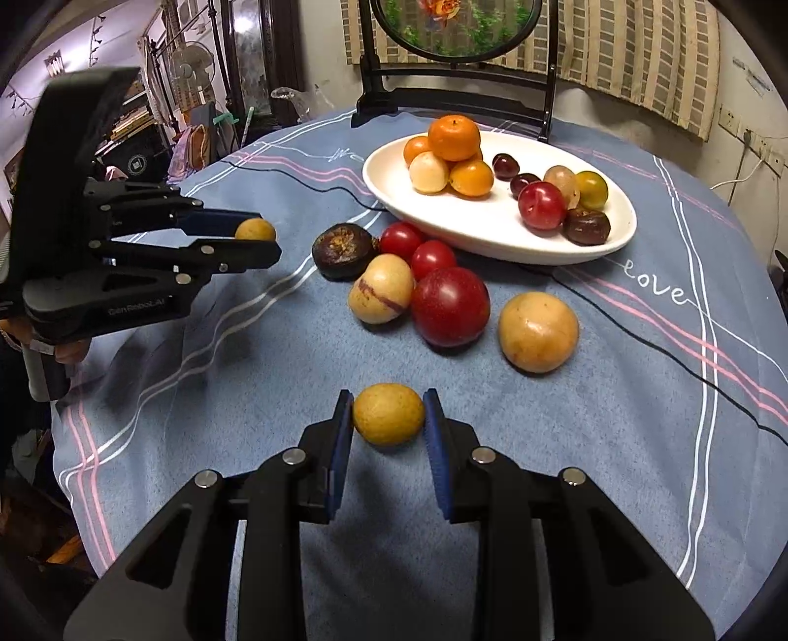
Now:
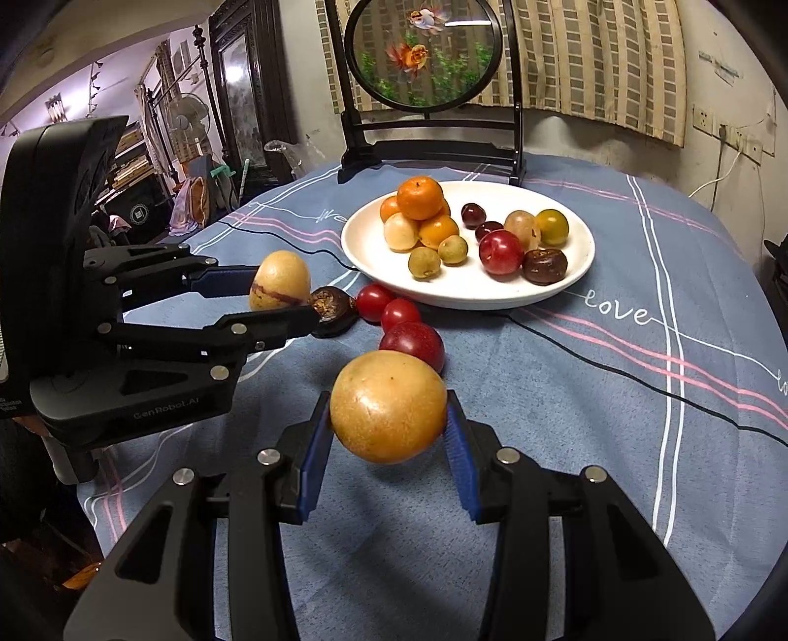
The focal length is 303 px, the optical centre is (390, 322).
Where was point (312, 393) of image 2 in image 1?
[325, 346]
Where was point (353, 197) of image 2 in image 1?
[369, 140]
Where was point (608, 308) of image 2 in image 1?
[647, 282]
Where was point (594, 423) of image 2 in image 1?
[640, 402]
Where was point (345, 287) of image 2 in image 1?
[365, 226]
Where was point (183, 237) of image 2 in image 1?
[181, 185]
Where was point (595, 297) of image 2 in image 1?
[633, 268]
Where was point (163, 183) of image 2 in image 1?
[163, 133]
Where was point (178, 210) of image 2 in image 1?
[176, 159]
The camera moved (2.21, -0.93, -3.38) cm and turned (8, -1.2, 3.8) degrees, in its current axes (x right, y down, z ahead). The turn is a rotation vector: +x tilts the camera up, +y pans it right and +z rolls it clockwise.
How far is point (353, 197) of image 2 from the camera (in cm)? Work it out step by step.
In image 1: (369, 140)
Lens distortion: too large to triangulate
Depth by eye ≈ 45.5 cm
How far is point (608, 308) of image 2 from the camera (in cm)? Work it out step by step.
In image 1: (647, 282)
Lens distortion: too large to triangulate
Depth by eye ≈ 20.8 cm
